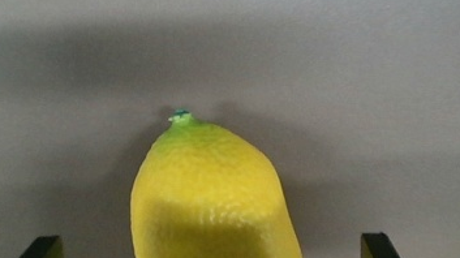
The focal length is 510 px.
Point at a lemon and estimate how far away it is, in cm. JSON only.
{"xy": [215, 244], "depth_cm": 16.8}
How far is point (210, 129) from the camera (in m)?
0.20
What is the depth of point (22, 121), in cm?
21.9
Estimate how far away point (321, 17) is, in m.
0.21
